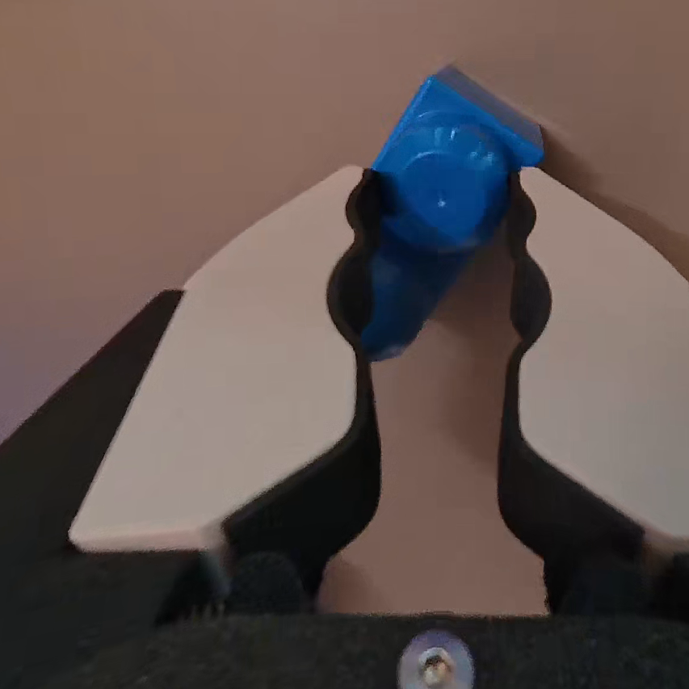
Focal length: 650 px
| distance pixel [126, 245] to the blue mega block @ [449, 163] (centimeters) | 13 |
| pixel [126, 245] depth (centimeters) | 22 |
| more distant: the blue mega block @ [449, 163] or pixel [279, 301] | blue mega block @ [449, 163] |
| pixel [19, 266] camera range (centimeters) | 23 |
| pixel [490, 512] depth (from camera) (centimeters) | 23 |
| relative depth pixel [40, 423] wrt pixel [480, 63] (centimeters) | -8 |
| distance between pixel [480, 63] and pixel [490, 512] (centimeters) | 15 |
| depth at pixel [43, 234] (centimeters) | 22 |
